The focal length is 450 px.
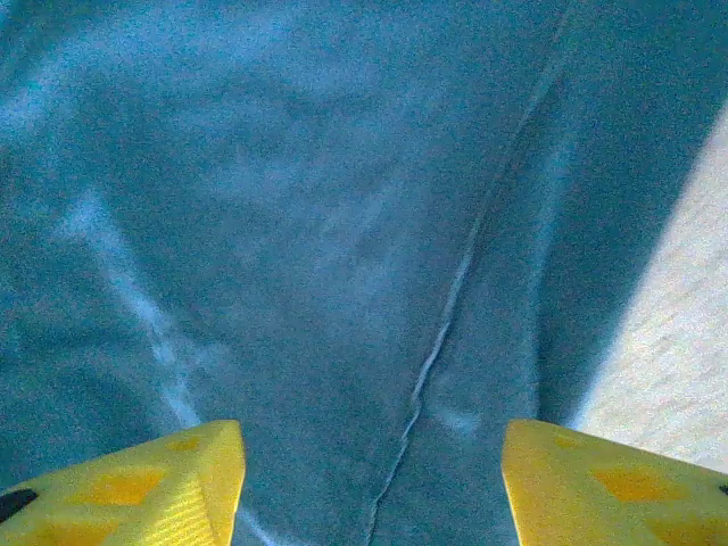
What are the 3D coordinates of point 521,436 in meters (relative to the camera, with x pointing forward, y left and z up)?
(0.083, -0.029, -0.030)

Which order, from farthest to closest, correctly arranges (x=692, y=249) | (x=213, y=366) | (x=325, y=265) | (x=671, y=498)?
(x=213, y=366) → (x=325, y=265) → (x=692, y=249) → (x=671, y=498)

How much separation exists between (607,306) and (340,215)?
111 millimetres

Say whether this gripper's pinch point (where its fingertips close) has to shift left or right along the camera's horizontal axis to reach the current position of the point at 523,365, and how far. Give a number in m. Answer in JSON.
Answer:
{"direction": "right", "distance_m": 0.057}

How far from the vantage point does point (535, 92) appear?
164 mm

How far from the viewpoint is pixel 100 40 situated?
0.792 ft

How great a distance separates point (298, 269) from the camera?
20.6 cm

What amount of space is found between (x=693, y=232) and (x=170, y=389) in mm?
241

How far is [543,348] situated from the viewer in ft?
0.529

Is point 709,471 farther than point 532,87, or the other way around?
point 532,87

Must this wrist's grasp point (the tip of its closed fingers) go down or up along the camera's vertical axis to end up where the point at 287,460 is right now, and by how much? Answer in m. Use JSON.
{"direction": "down", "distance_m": 0.050}

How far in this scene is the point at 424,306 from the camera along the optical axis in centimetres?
18.1

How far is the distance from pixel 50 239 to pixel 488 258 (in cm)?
24.8

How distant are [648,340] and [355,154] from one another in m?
0.134

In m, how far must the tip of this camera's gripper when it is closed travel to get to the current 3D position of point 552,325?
0.096

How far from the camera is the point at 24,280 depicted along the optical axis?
0.264 metres

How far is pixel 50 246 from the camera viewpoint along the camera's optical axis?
25.9cm

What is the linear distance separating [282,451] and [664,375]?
159 millimetres

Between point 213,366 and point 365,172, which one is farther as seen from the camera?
point 213,366

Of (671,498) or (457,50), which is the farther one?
(457,50)

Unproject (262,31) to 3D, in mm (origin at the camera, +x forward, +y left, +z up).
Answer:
(214, 50, 119)

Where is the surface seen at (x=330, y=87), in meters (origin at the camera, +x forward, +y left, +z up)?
(0.199, 0.016, 0.086)

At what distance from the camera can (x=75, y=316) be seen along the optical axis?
10.09 inches

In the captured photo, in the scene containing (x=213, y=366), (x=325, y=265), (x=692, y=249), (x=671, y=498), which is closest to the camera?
(x=671, y=498)

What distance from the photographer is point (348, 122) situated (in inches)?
7.70

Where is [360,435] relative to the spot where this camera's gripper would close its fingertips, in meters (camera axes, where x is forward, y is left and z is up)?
(0.099, 0.004, -0.033)

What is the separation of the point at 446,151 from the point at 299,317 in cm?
9.7
